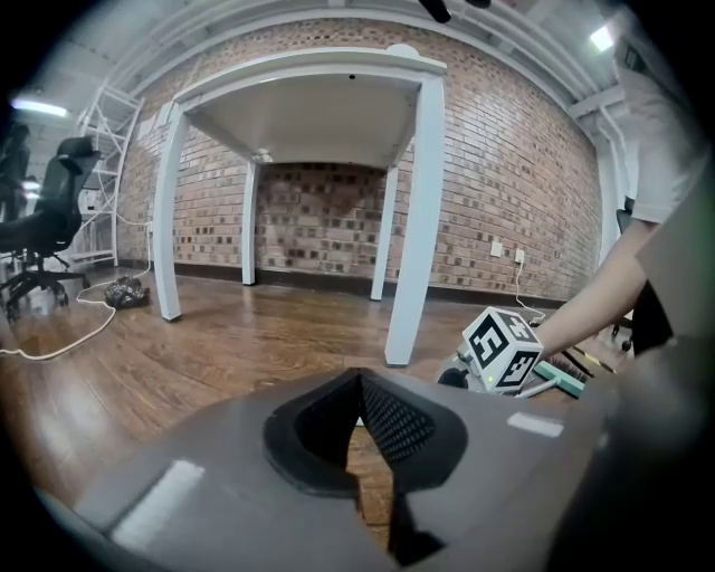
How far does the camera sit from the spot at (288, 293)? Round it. 84 cm
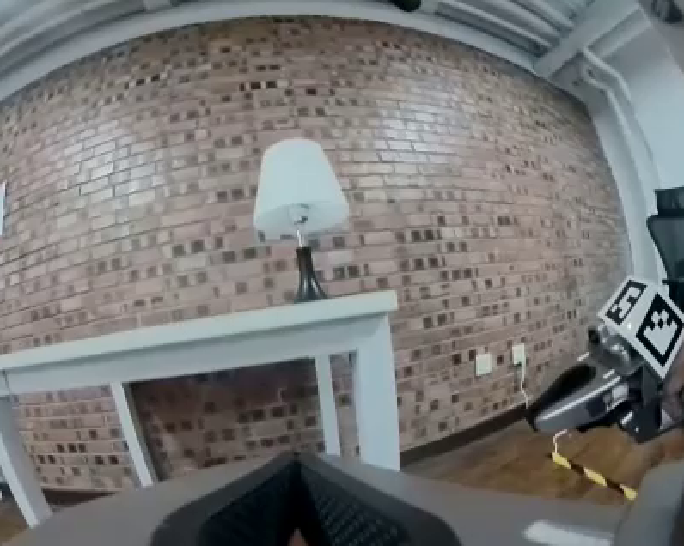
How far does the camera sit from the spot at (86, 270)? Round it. 73 cm
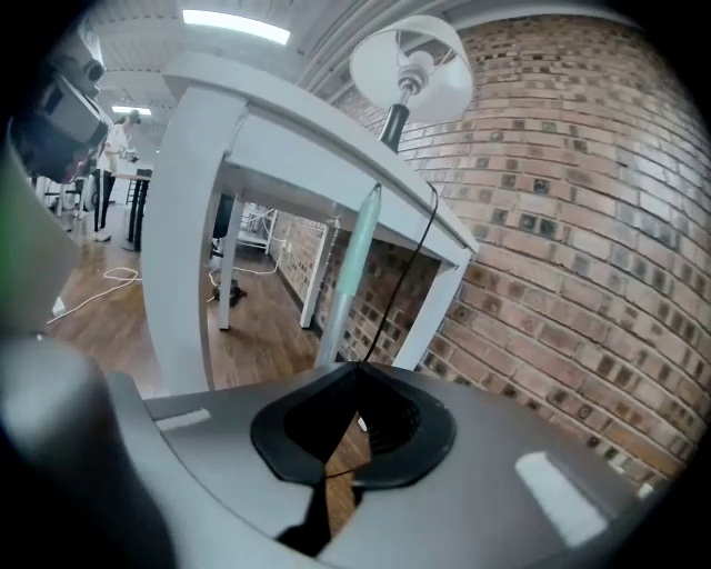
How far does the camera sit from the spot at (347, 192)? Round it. 15 cm
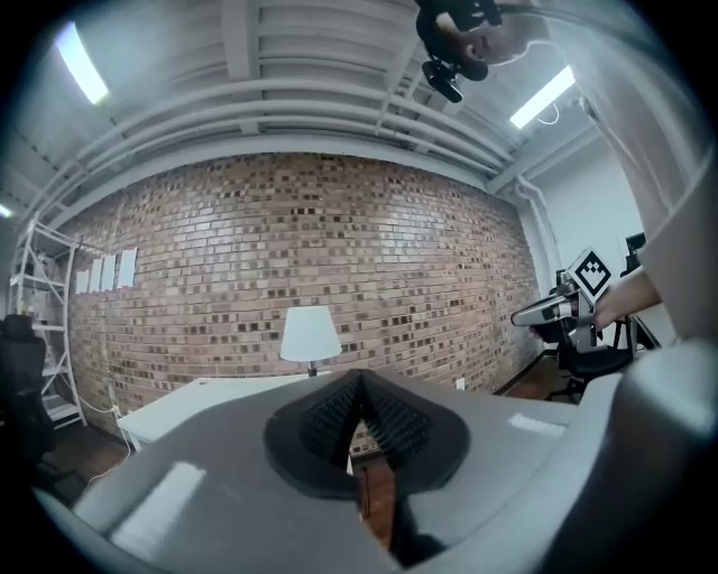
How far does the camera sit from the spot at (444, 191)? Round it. 151 cm
